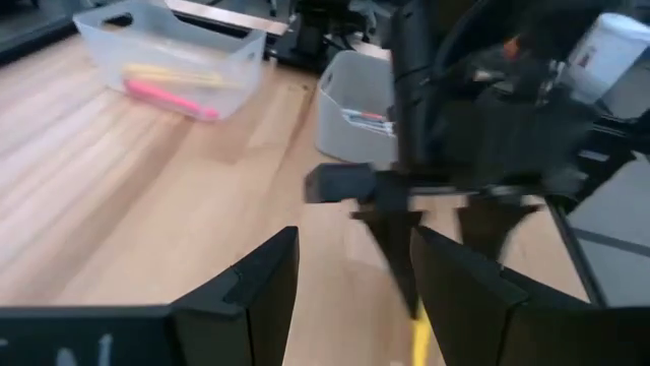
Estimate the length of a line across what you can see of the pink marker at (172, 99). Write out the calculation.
Physical size ≈ 12.7 cm
Endpoints: (124, 84), (218, 114)
Size in the image = √((218 − 124)² + (114 − 84)²) = 99 px
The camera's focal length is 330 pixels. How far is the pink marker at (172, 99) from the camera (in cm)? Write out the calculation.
Depth = focal length × physical size ÷ size in the image = 330 × 12.7 ÷ 99 = 42.3 cm
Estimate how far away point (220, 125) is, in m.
0.41
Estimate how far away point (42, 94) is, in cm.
39.7
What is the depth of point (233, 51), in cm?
47.2
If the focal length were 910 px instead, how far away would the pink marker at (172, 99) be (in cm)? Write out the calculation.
Depth = focal length × physical size ÷ size in the image = 910 × 12.7 ÷ 99 = 116.7 cm
